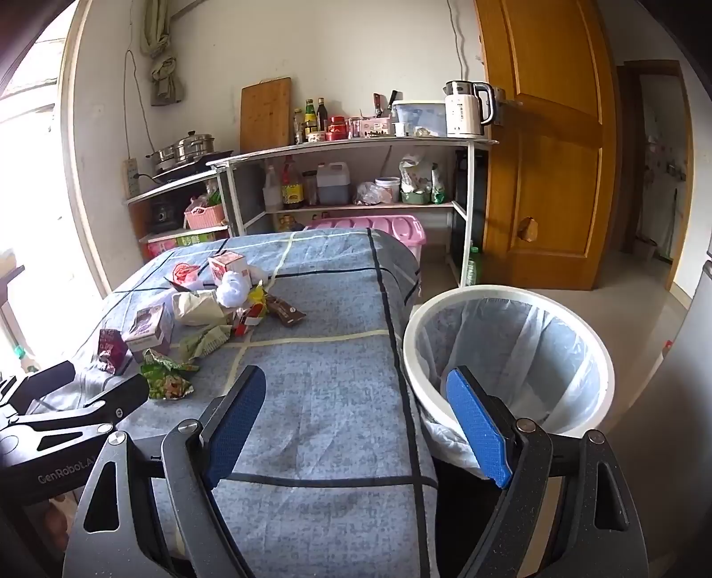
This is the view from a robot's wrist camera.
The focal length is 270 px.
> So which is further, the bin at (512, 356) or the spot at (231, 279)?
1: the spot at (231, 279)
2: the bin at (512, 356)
2
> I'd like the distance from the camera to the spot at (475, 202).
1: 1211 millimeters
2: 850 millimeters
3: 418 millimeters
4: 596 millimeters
1
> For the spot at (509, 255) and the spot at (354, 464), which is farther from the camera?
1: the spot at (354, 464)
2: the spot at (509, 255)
2
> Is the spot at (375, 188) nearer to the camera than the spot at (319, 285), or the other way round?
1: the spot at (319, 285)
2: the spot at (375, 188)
1
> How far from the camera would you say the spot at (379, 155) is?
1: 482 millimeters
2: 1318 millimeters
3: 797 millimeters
2
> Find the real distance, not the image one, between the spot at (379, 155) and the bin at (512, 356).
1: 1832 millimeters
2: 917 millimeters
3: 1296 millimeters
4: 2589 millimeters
3
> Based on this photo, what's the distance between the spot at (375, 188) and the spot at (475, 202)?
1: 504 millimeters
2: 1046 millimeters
1
